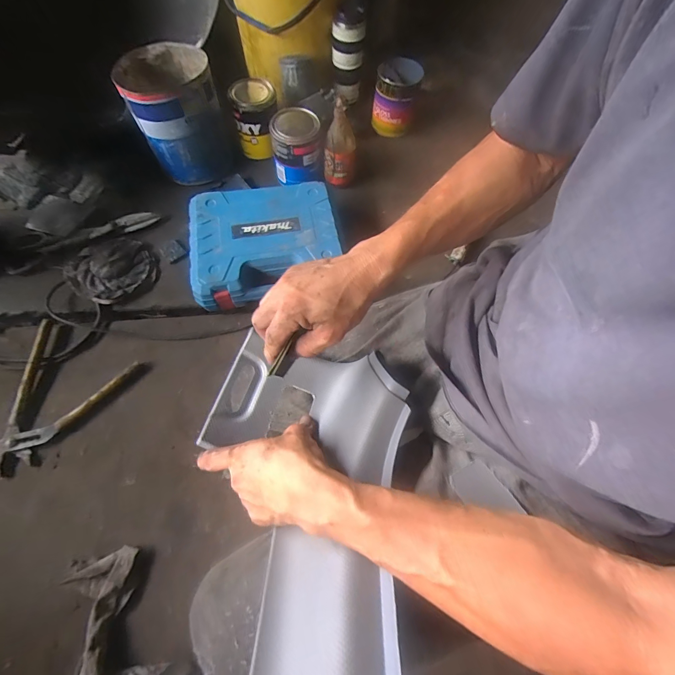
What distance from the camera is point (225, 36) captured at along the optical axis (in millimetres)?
847

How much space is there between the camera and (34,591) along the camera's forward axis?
479mm

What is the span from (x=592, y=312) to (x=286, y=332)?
9.15 inches

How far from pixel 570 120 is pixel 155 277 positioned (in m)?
0.68

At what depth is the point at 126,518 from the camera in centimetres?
52.1

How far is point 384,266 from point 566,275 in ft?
0.46

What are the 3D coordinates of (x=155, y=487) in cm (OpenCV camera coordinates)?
(-27.9, 23.1, 54.3)

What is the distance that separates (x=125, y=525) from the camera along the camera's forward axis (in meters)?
0.52

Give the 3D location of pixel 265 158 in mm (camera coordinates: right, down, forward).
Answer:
(-170, -422, 833)

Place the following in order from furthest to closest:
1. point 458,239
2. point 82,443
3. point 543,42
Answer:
point 82,443
point 458,239
point 543,42

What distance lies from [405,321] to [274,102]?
60.8cm

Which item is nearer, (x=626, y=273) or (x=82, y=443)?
(x=626, y=273)

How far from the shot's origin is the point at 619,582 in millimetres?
202

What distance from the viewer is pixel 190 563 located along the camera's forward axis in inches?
19.87

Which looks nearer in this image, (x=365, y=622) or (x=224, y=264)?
(x=365, y=622)

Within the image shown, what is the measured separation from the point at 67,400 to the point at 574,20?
0.77m

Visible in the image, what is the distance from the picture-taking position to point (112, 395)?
1.918 feet

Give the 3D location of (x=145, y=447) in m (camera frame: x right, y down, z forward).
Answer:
(-0.311, 0.178, 0.572)

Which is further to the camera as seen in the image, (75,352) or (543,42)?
(75,352)

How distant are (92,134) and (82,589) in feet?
2.59

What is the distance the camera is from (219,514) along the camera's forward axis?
53.6 cm

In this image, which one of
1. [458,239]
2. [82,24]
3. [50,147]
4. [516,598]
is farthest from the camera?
[82,24]

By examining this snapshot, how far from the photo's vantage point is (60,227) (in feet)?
2.30
